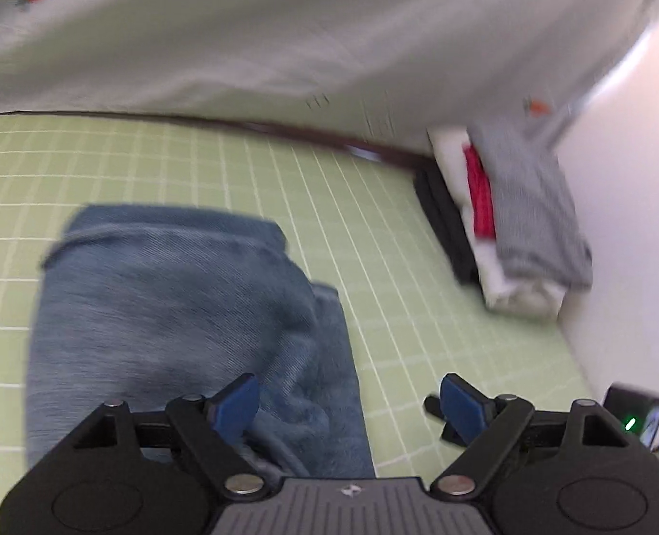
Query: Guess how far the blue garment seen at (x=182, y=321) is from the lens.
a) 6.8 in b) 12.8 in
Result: a
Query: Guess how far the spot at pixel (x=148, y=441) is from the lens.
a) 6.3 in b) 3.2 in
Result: b
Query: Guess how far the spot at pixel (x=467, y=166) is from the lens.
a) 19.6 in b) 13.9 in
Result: a
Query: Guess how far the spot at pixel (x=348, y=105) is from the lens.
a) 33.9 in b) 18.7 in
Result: b
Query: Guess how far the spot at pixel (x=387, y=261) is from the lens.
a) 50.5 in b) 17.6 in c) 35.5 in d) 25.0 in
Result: b
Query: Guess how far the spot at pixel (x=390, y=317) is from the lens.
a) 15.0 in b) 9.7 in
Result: a
